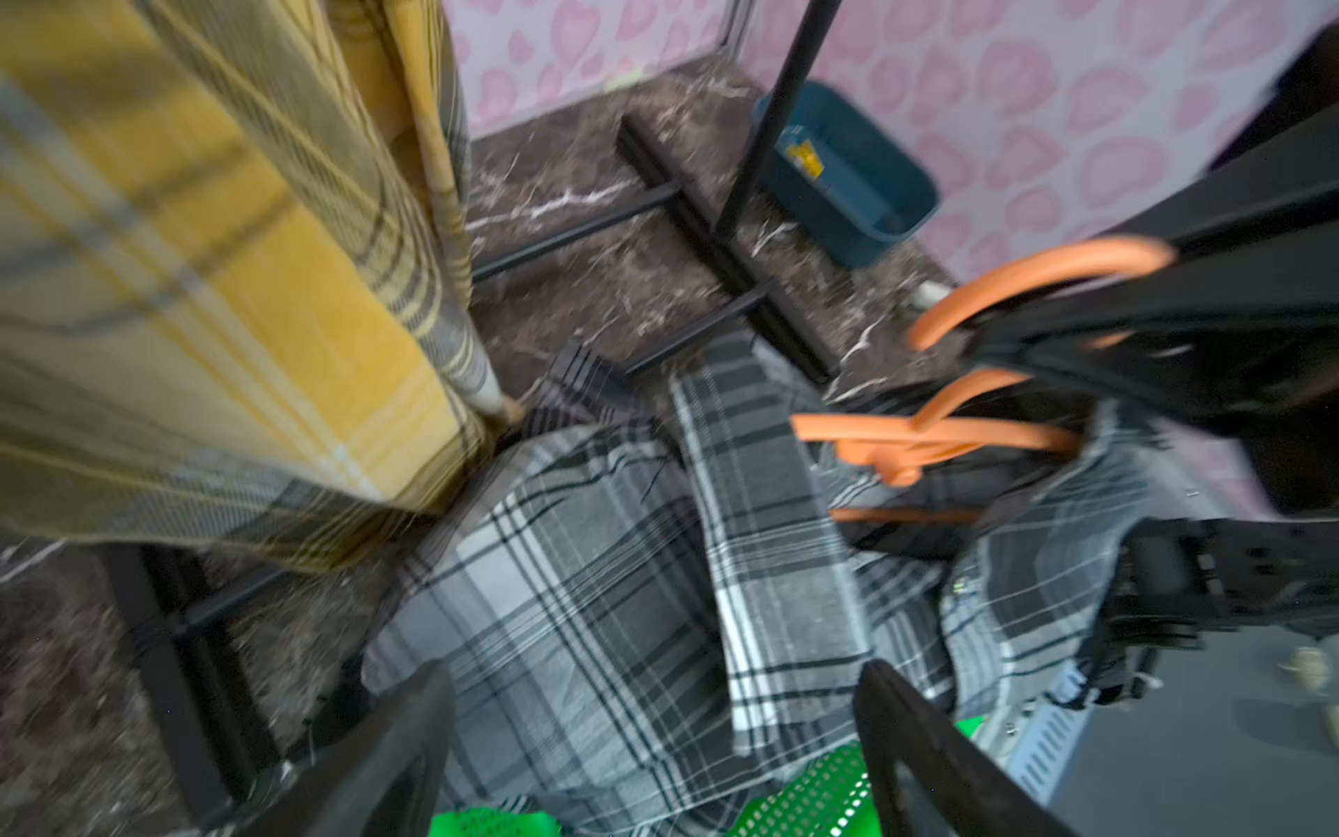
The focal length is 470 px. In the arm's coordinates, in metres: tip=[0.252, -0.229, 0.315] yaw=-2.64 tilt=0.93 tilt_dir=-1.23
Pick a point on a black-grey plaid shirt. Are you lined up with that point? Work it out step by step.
Black-grey plaid shirt: pixel (653, 612)
Spot straight below the gripper: (604, 668)
Gap right in the image ≈ 0.018 m
Gap up in the image ≈ 0.019 m
Image right, in the arm's axes = (cos(yaw), sin(yaw)) = (cos(-2.64), sin(-2.64)) = (-0.877, -0.481)
Image up, in the arm's axes = (-sin(yaw), cos(yaw)) = (0.481, -0.877)
Move = gap right · image right + gap up · image up = 0.018 · (-0.877, -0.481) + 0.019 · (0.481, -0.877) = (-0.007, -0.025) m
Goal = tip + move = (0.252, -0.229) + (-0.007, -0.025) = (0.245, -0.254) m
Distance to move = √((-0.007)² + (-0.025)²) = 0.026 m
Lined up (within 0.02 m)? 0.026 ≥ 0.02, so no
